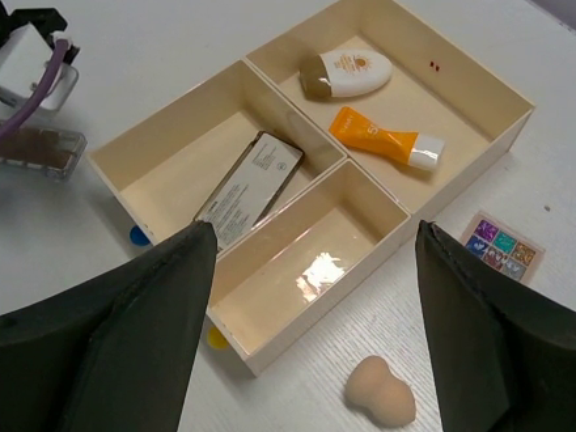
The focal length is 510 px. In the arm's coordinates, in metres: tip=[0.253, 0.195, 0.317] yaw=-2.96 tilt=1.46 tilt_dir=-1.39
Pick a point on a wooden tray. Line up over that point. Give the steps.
Wooden tray: at (352, 206)
Going straight down, the gripper lands at: (315, 403)
Gap right in the image ~ 0.031 m
Gap up in the image ~ 0.168 m
Image right, in the arm's axes = (cos(yaw), sin(yaw)) = (cos(-2.96), sin(-2.96)) = (-0.984, -0.181)
Image up, in the arm's axes = (-sin(yaw), cos(yaw)) = (0.181, -0.984)
Move = gap right * image right + gap up * image up = 0.031 * (-0.984, -0.181) + 0.168 * (0.181, -0.984) = (0.000, -0.171) m
Target = tip + move = (0.253, 0.195) + (0.000, -0.171) = (0.253, 0.024) m
Length of the move = sqrt(0.000**2 + (-0.171)**2) = 0.171 m
Lined up already (within 0.02 m)? 0.171 >= 0.02, so no
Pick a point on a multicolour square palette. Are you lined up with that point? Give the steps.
Multicolour square palette: at (491, 241)
Going straight down, the gripper lands at: (315, 403)
Gap right in the image ~ 0.159 m
Gap up in the image ~ 0.139 m
Image right, in the arm's axes = (cos(yaw), sin(yaw)) = (cos(-2.96), sin(-2.96)) = (-0.984, -0.181)
Image up, in the arm's axes = (-sin(yaw), cos(yaw)) = (0.181, -0.984)
Move = gap right * image right + gap up * image up = 0.159 * (-0.984, -0.181) + 0.139 * (0.181, -0.984) = (-0.131, -0.166) m
Target = tip + move = (0.253, 0.195) + (-0.131, -0.166) = (0.122, 0.029) m
Length of the move = sqrt((-0.131)**2 + (-0.166)**2) = 0.211 m
Lined up (within 0.02 m)? 0.211 >= 0.02, so no
